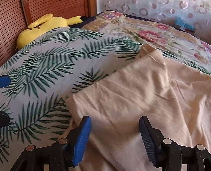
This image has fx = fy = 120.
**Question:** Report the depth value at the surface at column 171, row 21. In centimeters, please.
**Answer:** approximately 138.7 cm

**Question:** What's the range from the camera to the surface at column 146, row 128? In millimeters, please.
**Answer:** approximately 92 mm

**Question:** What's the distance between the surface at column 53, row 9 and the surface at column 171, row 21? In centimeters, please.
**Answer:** approximately 159.7 cm

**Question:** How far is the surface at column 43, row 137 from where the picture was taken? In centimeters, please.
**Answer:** approximately 15.7 cm

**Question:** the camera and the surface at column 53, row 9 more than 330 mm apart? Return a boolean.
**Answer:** true

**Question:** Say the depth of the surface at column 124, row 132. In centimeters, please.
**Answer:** approximately 11.8 cm

